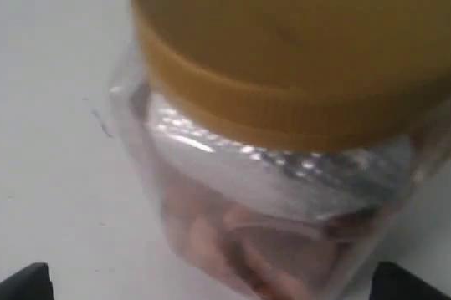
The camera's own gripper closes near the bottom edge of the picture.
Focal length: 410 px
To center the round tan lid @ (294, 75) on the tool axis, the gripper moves 1.4 cm right and 6.4 cm up.
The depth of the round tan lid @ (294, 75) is 7.3 cm.
